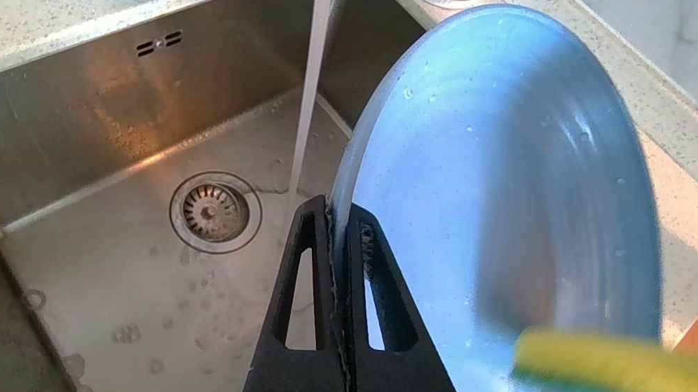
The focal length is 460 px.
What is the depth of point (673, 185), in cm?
43.0
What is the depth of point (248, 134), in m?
0.663
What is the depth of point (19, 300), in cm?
52.2
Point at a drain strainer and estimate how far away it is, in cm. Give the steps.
Pixel: (214, 205)
Endpoints: (169, 212), (261, 212)
Apparent span = 261 - 169 = 92 px
Physical span ≈ 12.0 cm
Depth = focal length * physical span / apparent span = 460 * 12.0 / 92 = 60.0 cm
